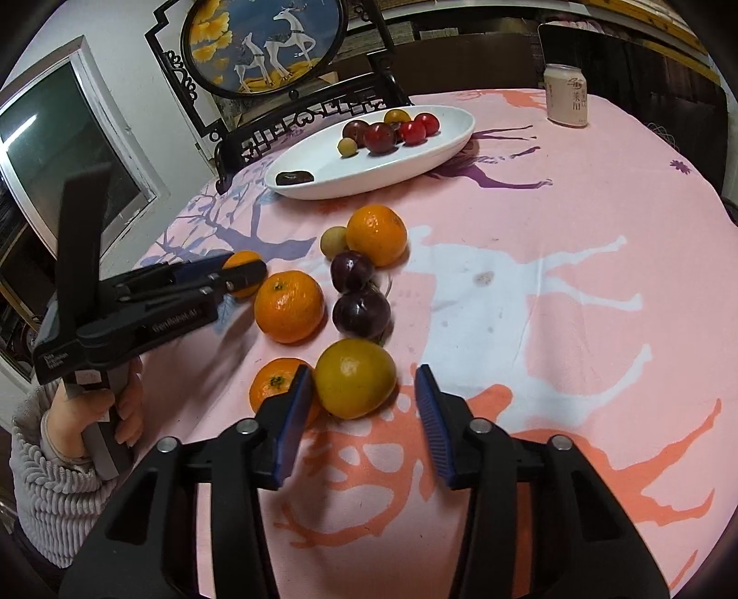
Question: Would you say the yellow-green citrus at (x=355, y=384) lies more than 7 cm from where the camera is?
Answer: yes

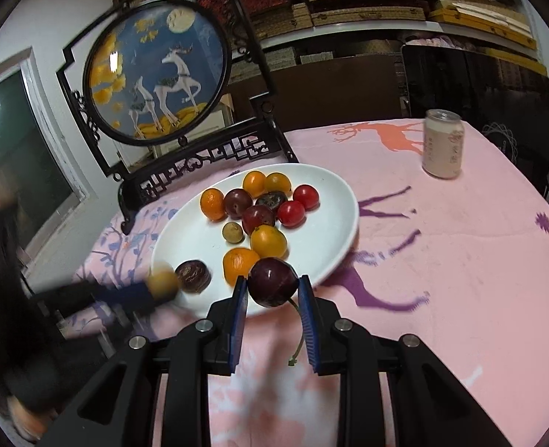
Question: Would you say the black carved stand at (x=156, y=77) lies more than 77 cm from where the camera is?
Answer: no

